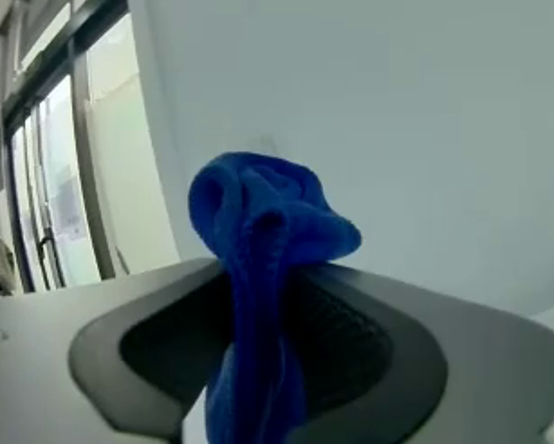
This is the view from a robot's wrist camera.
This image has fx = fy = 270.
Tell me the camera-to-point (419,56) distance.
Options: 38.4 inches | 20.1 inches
20.1 inches
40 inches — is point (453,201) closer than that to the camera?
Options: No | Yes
Yes
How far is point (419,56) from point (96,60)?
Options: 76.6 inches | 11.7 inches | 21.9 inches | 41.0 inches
76.6 inches
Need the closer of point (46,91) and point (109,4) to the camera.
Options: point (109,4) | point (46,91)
point (109,4)
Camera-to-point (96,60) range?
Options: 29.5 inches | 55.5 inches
55.5 inches
